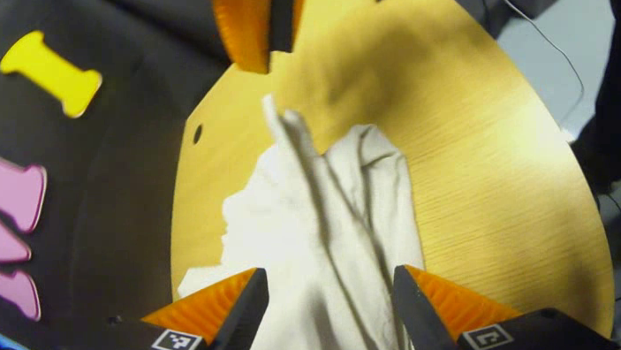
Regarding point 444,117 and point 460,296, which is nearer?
point 460,296

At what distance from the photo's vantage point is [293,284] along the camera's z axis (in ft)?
0.78

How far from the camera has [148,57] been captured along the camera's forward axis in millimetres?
785

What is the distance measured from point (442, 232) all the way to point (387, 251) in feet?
0.15

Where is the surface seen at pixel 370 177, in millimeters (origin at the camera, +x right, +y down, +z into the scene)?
(51, 3, 238)

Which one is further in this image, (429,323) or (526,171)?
(526,171)

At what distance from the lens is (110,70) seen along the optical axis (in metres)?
0.64

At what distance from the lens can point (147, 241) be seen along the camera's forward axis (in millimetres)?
576

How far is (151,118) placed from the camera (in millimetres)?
726

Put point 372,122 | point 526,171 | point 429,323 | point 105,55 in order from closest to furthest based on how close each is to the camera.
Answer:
point 429,323 → point 526,171 → point 372,122 → point 105,55

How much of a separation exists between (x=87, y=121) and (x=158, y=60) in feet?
1.32

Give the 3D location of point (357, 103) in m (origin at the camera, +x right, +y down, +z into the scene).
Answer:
(0.051, -0.088, 0.296)

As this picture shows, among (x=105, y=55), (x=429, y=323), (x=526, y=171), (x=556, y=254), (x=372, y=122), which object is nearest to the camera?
(x=429, y=323)

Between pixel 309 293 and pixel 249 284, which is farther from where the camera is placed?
pixel 309 293

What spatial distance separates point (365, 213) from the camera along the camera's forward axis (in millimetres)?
223

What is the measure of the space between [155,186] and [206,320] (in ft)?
2.22

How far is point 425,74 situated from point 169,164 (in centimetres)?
70.1

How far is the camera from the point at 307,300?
0.22 meters

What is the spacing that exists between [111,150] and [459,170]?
0.73 m

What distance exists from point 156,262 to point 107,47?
2.426 ft

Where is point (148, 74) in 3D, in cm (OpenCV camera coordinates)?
(-54.1, -35.5, 76.7)

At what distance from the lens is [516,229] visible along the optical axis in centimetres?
14.8

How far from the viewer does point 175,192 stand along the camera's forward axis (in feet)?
2.27
